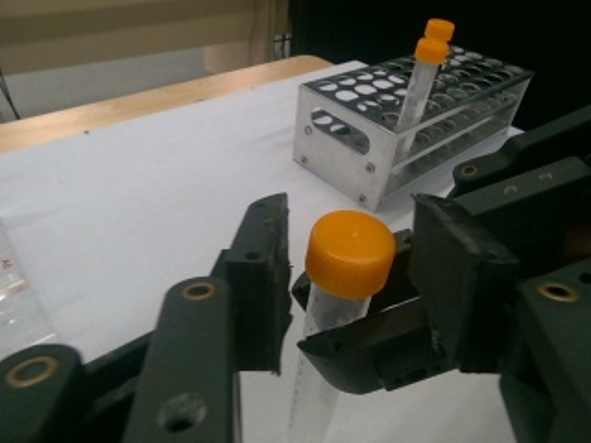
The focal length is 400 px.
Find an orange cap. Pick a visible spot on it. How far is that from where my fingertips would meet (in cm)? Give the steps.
Where the fingertips would meet: at (345, 228), depth ≈ 11.2 cm
Orange cap: at (349, 257), depth ≈ 9.4 cm
Forward = object depth − fingertip depth = 9.4 − 11.2 = -1.8 cm
Right of the fingertips ≈ 0.0 cm
Down from the fingertips ≈ 0.7 cm
Distance = √(forward² + right² + down²) = √((-1.8)² + 0.0² + 0.7²) = 1.9 cm
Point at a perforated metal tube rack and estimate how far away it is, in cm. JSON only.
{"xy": [349, 150], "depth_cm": 32.1}
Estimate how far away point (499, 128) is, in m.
0.431
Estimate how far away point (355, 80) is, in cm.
35.0
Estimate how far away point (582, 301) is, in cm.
6.2
